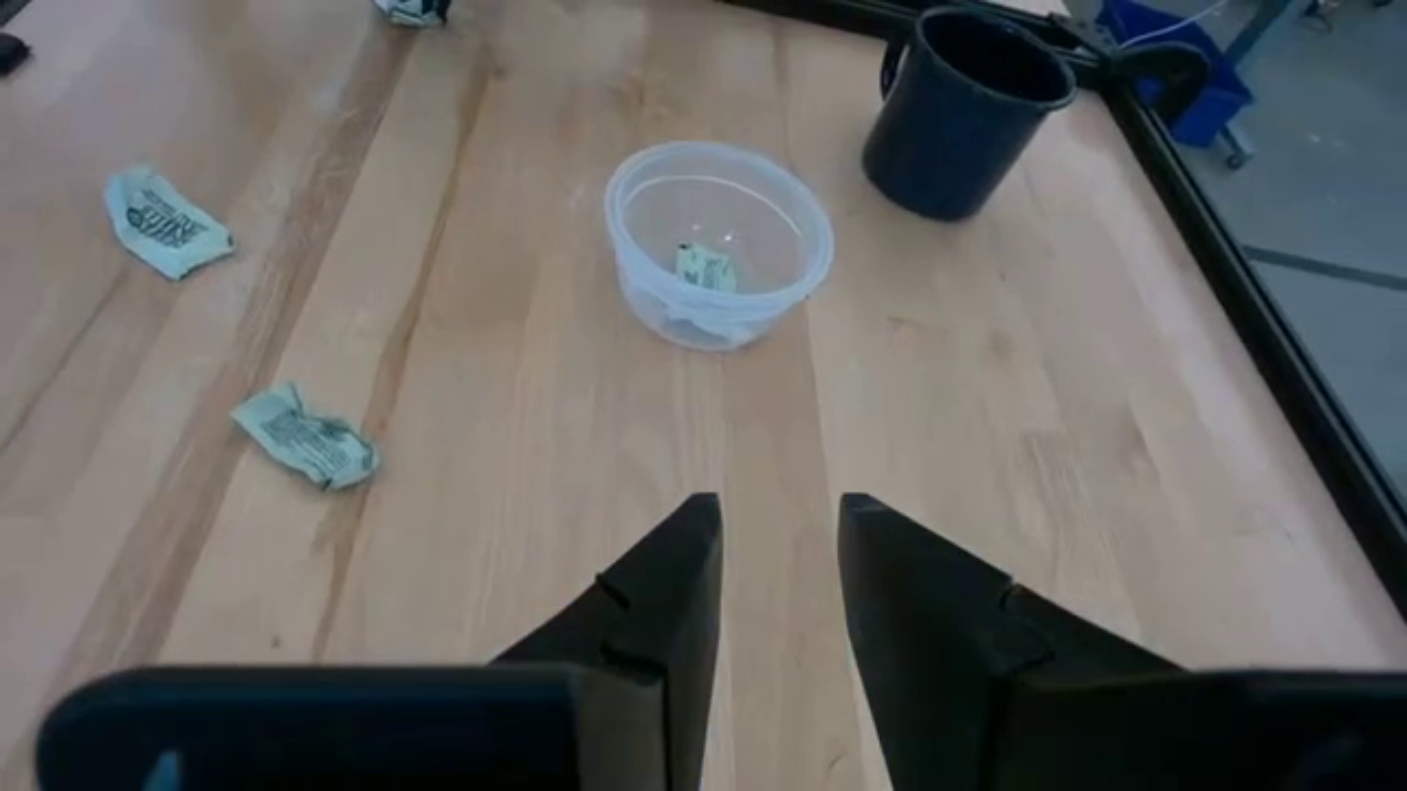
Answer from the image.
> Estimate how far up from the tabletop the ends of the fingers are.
6.5 inches
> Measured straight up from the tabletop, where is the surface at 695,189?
1.4 inches
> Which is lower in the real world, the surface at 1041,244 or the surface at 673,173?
the surface at 1041,244
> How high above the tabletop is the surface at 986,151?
2.1 inches
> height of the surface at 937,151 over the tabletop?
1.7 inches
